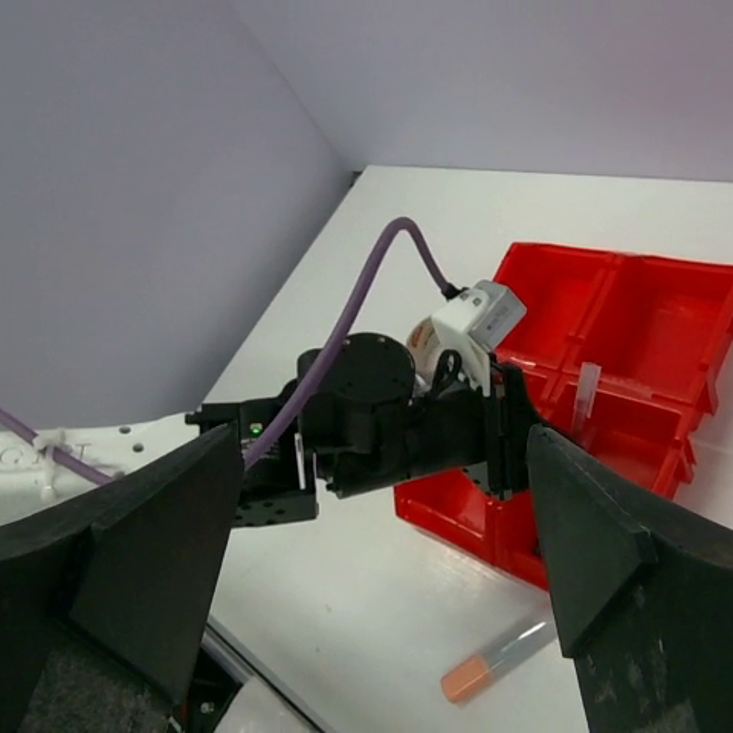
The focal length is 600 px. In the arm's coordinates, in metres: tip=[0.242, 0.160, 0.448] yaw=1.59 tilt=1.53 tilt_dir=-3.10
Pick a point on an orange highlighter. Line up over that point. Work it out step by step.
Orange highlighter: at (526, 637)
Spot straight below the gripper: (661, 693)
Error right in the image ≈ -0.099 m
Error up in the image ≈ 0.049 m
Image right, in the arm's axes = (cos(yaw), sin(yaw)) = (cos(1.59), sin(1.59)) = (-0.019, 1.000)
Image up, in the arm's axes = (-sin(yaw), cos(yaw)) = (-1.000, -0.019)
Move = error right × image right + error up × image up = -0.099 × (-0.019, 1.000) + 0.049 × (-1.000, -0.019) = (-0.047, -0.100) m
Target = tip + move = (0.242, 0.160) + (-0.047, -0.100) = (0.195, 0.060) m
Length of the move = √((-0.047)² + (-0.100)²) = 0.110 m
Lined up before moving (within 0.02 m)? 0.110 ≥ 0.02, so no
